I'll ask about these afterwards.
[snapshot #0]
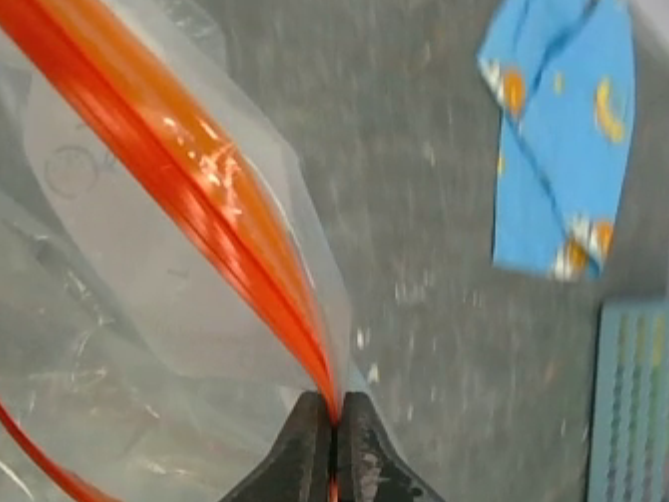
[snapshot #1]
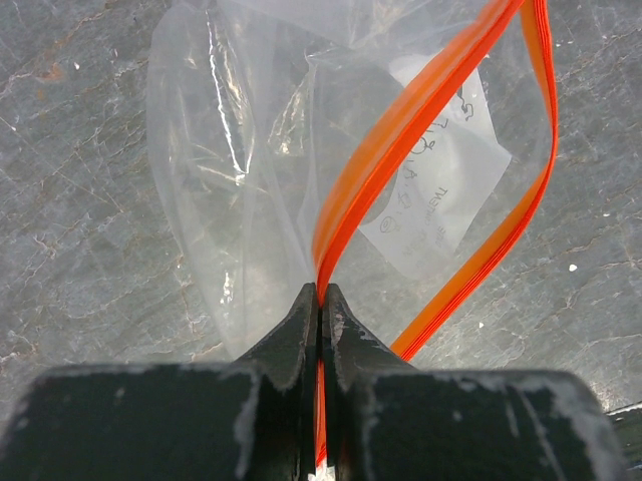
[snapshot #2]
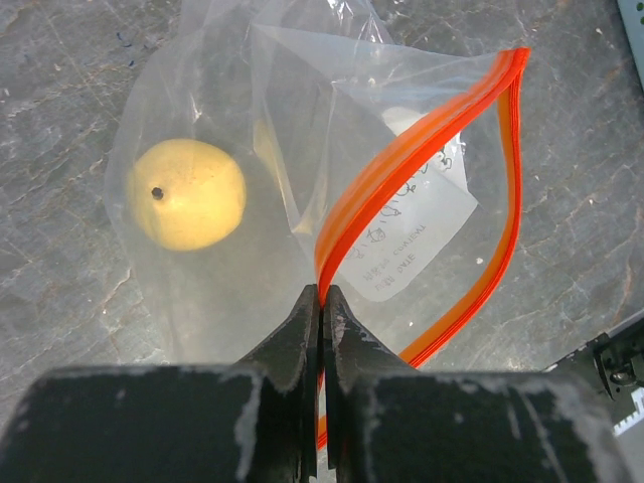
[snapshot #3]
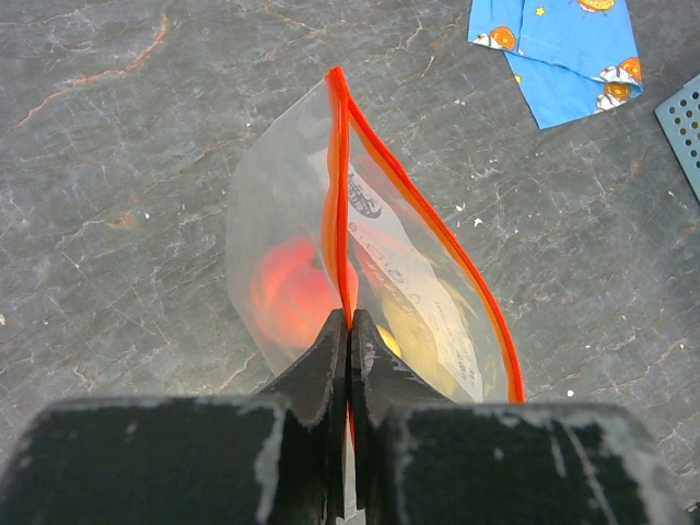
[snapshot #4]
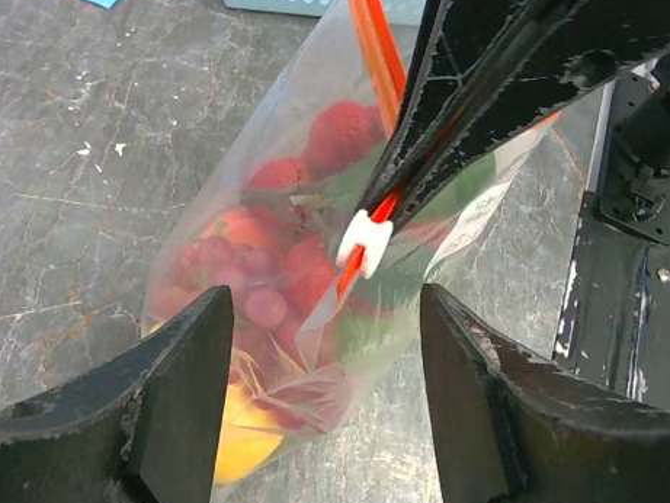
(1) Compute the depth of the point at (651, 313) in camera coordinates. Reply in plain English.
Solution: About 17.5 in.
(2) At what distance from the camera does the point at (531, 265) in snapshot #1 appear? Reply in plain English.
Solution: About 13.7 in from the camera.
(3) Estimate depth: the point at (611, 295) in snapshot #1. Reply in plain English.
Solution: The depth is 14.1 in.
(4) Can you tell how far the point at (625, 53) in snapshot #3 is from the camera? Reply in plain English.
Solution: Close to 20.8 in.
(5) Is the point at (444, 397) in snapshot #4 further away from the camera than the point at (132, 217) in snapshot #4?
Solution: no
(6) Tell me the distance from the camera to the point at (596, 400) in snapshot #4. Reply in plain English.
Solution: About 3.0 in from the camera.
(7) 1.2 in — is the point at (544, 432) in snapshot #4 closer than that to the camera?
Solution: no
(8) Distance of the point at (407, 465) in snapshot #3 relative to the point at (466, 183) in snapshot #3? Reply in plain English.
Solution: It comes to 18.1 in.
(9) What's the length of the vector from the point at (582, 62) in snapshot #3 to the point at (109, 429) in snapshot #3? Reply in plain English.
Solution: approx 25.0 in
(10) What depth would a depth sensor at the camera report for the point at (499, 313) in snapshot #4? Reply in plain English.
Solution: Depth: 16.5 in.
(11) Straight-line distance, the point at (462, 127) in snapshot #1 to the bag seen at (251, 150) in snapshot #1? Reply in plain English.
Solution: It's about 6.8 in.
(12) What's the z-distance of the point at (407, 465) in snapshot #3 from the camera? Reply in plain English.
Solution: The depth is 1.2 in.
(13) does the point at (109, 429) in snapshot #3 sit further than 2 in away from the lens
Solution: no
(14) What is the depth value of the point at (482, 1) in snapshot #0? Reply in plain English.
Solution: 21.1 in from the camera.
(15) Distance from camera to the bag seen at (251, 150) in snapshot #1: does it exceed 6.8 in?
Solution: yes
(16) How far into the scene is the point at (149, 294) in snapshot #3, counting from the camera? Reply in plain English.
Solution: 15.0 in or so.
